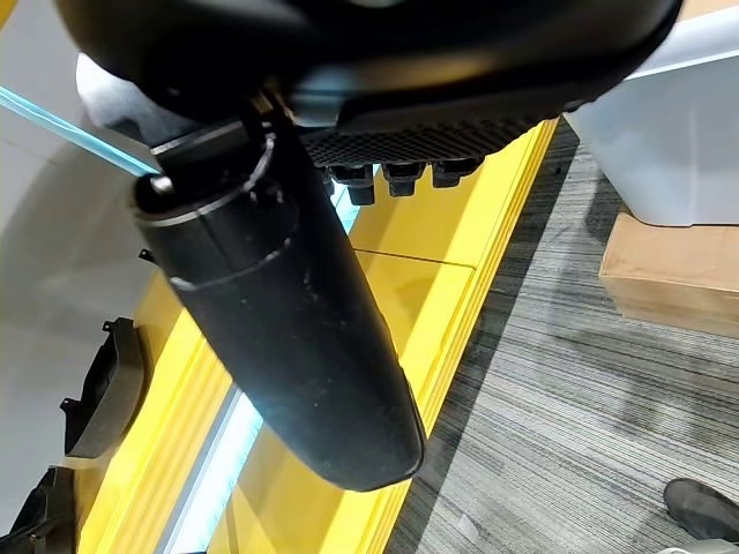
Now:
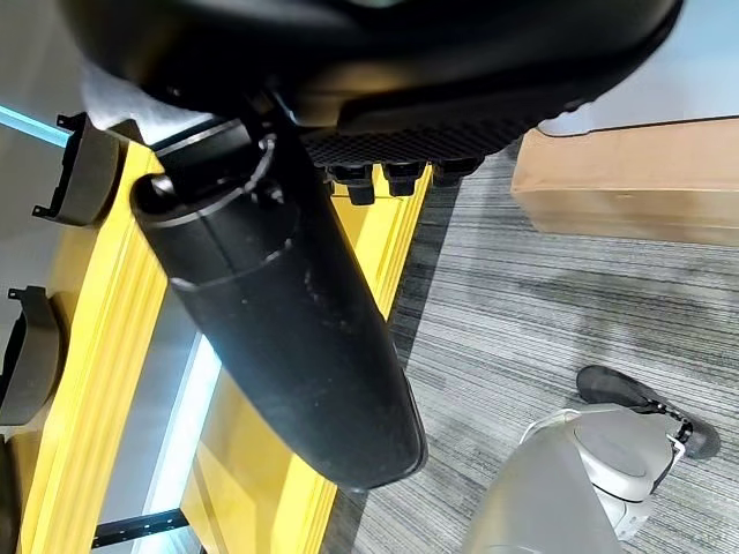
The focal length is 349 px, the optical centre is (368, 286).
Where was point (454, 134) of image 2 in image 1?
on the gripper
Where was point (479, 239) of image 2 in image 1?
[552, 314]
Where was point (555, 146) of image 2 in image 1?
[653, 234]
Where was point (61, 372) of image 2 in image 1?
[138, 412]
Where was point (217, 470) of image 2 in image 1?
[250, 518]
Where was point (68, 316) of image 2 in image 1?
[153, 355]
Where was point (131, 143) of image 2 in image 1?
hidden
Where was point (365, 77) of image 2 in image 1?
on the gripper
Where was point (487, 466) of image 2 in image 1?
out of view
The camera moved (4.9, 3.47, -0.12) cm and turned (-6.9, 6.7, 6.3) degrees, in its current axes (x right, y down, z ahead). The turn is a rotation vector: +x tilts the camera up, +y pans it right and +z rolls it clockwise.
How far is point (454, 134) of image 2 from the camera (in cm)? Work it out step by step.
In image 1: it moves with the camera, so can't triangulate
Depth ≈ 7.1 cm
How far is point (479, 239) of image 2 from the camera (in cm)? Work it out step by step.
In image 1: (552, 314)
Lens distortion: small
Without the rotation = (552, 314) rotated by (6.9, -6.7, -6.3) degrees = (502, 254)
Parallax in x = 502 − 479 = 23 px
Pixels from centre = 502 − 368 = 134 px
Depth = (focal length × move right − pixels from centre × move ahead) / parallax = (349 × 4.9 − 134 × (-0.12)) / 23 = (1710.1 − (-16.08)) / 23 = 1726.18 / 23 = 75.1 cm
